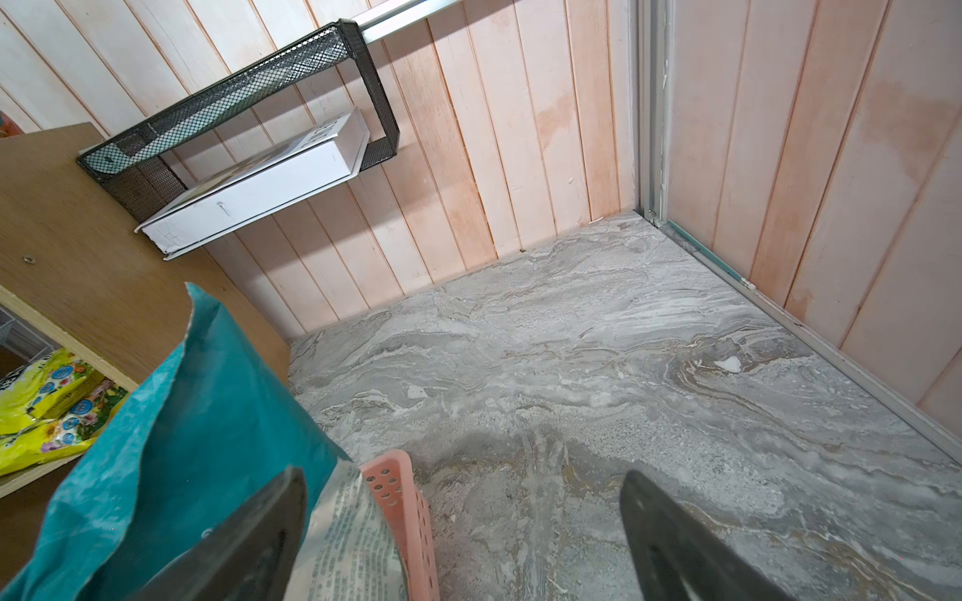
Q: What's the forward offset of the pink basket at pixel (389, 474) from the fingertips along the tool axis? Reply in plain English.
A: 15.3 centimeters along the approach axis.
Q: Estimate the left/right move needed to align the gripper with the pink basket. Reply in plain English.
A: Maybe 7.1 centimeters left.
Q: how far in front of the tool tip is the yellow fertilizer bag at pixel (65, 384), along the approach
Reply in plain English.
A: Still 17.1 centimeters.
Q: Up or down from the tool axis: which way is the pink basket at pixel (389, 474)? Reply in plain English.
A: Move down.
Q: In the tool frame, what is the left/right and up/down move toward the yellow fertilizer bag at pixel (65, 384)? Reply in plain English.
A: Go 35.8 centimeters left and 11.3 centimeters down.
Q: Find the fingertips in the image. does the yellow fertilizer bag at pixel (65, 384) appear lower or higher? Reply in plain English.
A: The yellow fertilizer bag at pixel (65, 384) is higher in the image.
